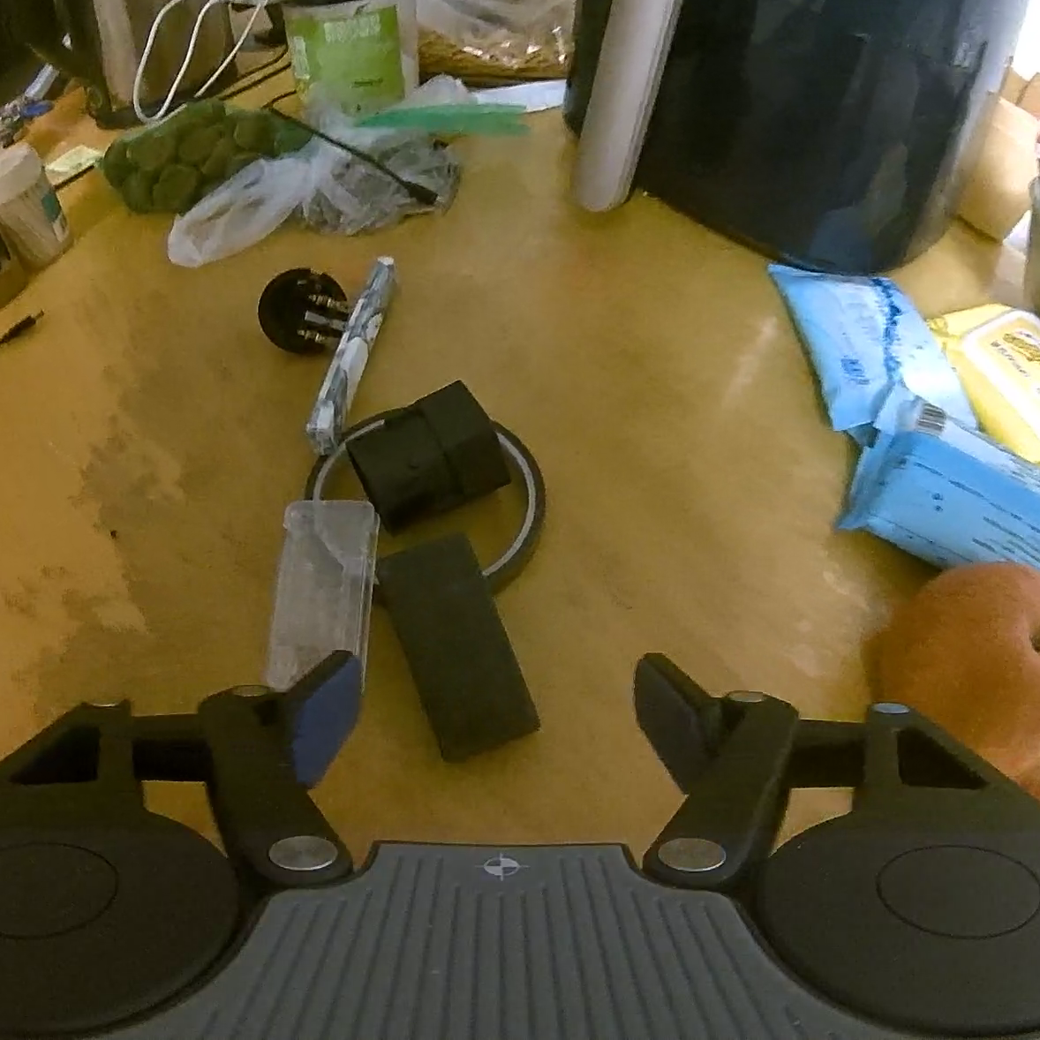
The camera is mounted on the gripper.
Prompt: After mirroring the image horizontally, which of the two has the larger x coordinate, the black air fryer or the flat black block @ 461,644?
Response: The flat black block.

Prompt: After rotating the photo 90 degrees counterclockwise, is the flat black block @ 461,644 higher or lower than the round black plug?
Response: Higher.

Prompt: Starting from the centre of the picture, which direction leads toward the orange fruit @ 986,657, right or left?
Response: Right.

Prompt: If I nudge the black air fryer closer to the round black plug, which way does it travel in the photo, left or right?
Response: Left.

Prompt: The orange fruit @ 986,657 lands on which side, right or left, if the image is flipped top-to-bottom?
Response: Right.

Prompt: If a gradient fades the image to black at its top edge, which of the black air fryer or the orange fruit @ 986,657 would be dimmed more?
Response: The black air fryer.

